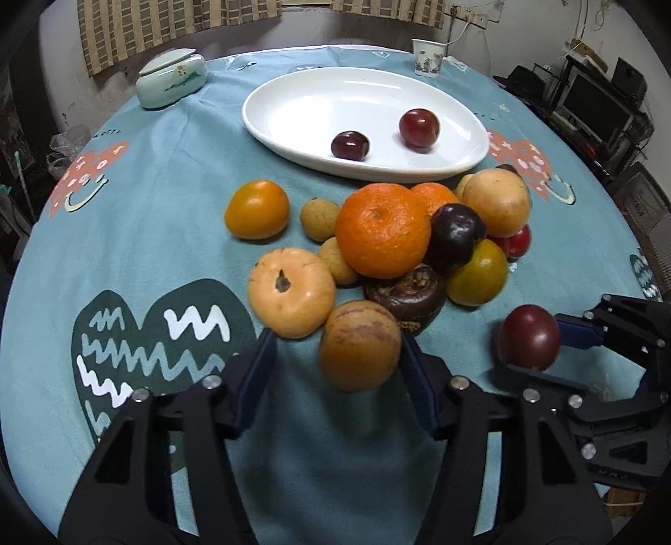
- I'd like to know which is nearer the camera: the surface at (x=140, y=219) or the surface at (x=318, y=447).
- the surface at (x=318, y=447)
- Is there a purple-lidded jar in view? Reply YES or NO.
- NO
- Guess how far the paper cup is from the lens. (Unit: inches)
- about 14.2 inches
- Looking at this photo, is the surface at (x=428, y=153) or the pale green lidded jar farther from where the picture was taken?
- the pale green lidded jar
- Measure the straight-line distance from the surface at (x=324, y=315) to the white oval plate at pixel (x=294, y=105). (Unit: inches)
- about 10.1 inches
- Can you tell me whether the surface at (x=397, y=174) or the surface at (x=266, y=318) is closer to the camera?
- the surface at (x=266, y=318)
